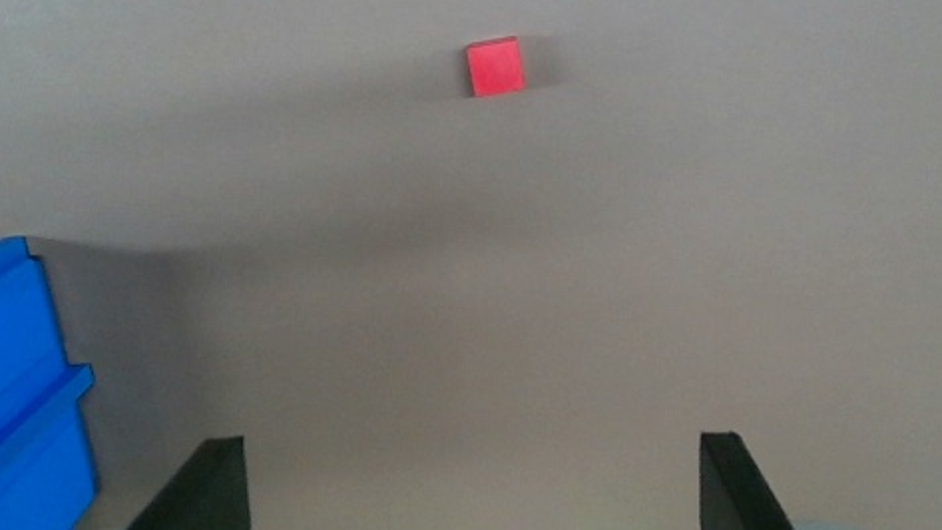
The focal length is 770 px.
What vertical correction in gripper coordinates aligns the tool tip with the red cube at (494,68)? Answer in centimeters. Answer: Up: 8.5 centimeters.
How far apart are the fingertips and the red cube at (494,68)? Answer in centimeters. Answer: 40.0 centimeters.
